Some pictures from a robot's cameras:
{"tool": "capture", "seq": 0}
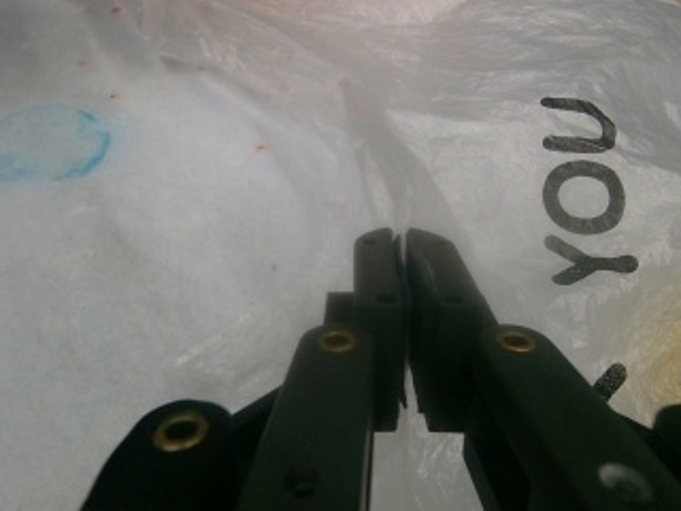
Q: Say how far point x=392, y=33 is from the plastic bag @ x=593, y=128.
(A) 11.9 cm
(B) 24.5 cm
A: (A)
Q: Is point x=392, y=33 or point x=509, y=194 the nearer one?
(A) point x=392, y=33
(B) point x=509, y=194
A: (B)
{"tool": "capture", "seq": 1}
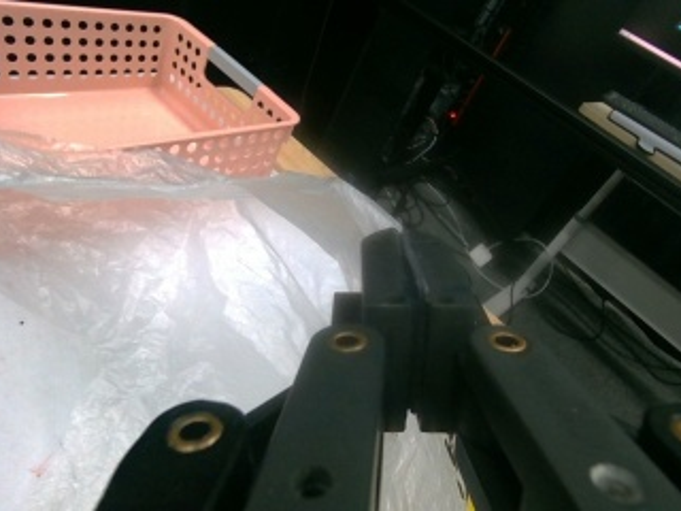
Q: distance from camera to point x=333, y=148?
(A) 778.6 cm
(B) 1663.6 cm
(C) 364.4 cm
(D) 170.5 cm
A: (D)
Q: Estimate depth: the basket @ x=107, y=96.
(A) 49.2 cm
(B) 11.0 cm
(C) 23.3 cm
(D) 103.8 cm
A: (A)
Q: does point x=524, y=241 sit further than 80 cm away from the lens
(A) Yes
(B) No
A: (A)
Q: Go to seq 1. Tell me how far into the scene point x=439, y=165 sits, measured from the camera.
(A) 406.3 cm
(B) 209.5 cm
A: (B)
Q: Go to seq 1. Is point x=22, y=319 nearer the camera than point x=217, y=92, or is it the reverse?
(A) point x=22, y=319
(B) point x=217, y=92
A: (A)
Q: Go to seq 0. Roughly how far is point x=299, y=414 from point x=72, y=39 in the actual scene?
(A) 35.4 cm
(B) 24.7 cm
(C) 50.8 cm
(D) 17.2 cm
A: (B)
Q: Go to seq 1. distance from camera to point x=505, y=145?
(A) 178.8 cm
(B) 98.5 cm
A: (A)
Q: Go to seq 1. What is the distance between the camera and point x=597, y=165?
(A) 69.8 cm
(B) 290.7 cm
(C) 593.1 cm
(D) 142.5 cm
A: (D)
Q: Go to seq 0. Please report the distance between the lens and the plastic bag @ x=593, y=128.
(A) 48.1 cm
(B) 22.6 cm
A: (B)
